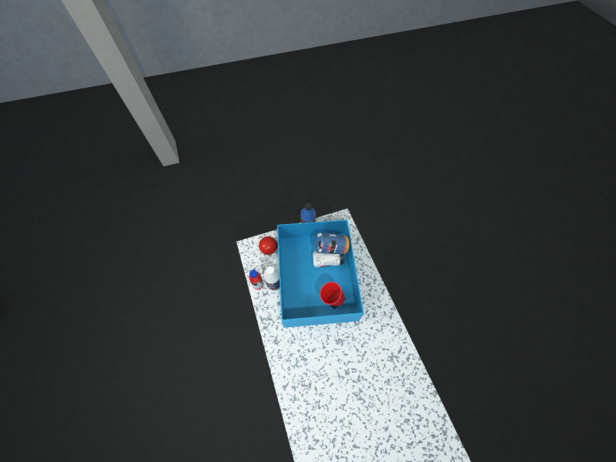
Prompt: Could you estimate how far pixel (55, 247) is from the camera?
Response: The camera depth at pixel (55, 247) is 2.19 m.

Prompt: What's the distance to the bottle at (256, 279) from the camera position?
Response: Looking through the camera, the bottle at (256, 279) is about 1.19 m away.

Prompt: Check: the jar at (331, 243) nearer than 2 m to camera? Write 1 for yes and 0 for no.
Response: 1

Prompt: Camera distance of pixel (272, 218)?
Response: Pixel (272, 218) appears at a camera distance of 2.31 m.

Prompt: So is pixel (275, 243) further from the camera than 0.65 m, would you say? Write 1 for yes and 0 for no.
Response: 1

